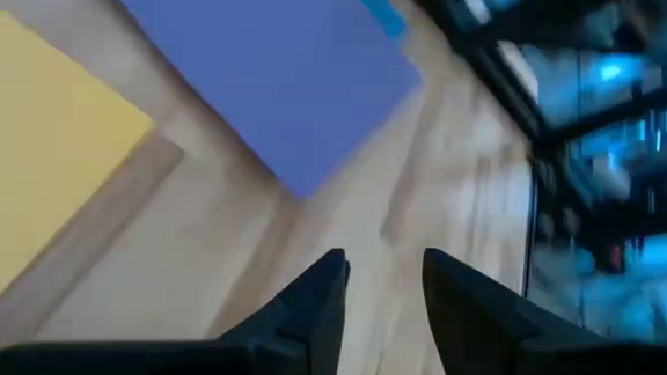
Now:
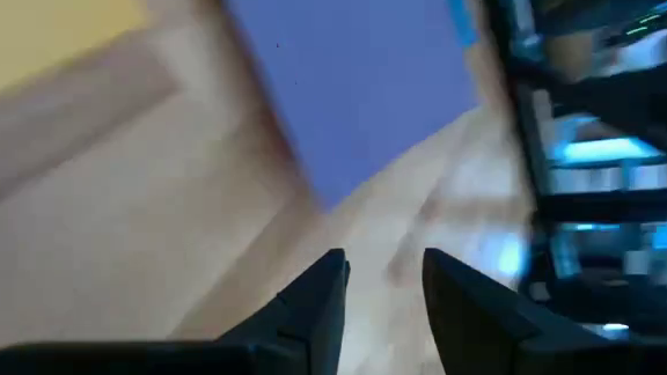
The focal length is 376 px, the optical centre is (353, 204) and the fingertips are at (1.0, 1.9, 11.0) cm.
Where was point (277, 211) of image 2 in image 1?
[272, 214]
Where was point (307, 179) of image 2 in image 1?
[286, 187]
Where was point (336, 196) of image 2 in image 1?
[310, 190]
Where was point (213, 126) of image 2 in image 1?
[212, 171]
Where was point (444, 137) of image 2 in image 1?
[405, 117]
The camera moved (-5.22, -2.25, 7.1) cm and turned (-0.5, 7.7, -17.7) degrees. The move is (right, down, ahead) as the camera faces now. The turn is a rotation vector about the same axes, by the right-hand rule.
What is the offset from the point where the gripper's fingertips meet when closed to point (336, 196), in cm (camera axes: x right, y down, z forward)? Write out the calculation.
Same point in image 1: (310, 190)
Lens distortion: small
With the camera's turn undone = (310, 190) rotated by (0.5, -7.7, 17.7) degrees = (266, 166)
Disparity in x = 266 − 336 = -70 px
Pixels from centre = 266 − 353 = -87 px
Depth = (focal length × move right − pixels from centre × move ahead) ÷ disparity = (376 × (-5.22) − (-87) × 7.1) ÷ (-70) = (-1962.72 − (-617.7)) ÷ (-70) = -1345.02 ÷ (-70) = 19.2 cm
Right of the camera = (x − centre x) × depth ÷ focal length = (336 − 353) × 19.2 ÷ 376 = -0.9 cm
Down from the camera = (y − centre y) × depth ÷ focal length = (196 − 204) × 19.2 ÷ 376 = -0.4 cm
Offset = (right, down, depth) − fingertips = (-0.9, -0.4, 19.2) − (1.0, 1.9, 11.0) = (-1.9, -2.3, 8.2) cm
Would closing now pinch that exact spot? no
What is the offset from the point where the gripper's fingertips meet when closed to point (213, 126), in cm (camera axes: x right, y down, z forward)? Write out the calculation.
Same point in image 1: (212, 171)
Lens distortion: small
With the camera's turn undone = (212, 171) rotated by (0.5, -7.7, 17.7) degrees = (170, 114)
Disparity in x = 170 − 213 = -43 px
Pixels from centre = 170 − 353 = -183 px
Depth = (focal length × move right − pixels from centre × move ahead) ÷ disparity = (376 × (-5.22) − (-183) × 7.1) ÷ (-43) = (-1962.72 − (-1299.3)) ÷ (-43) = -663.42 ÷ (-43) = 15.4 cm
Right of the camera = (x − centre x) × depth ÷ focal length = (213 − 353) × 15.4 ÷ 376 = -5.7 cm
Down from the camera = (y − centre y) × depth ÷ focal length = (126 − 204) × 15.4 ÷ 376 = -3.2 cm
Offset = (right, down, depth) − fingertips = (-5.7, -3.2, 15.4) − (1.0, 1.9, 11.0) = (-6.7, -5.1, 4.4) cm
Would closing now pinch that exact spot? no
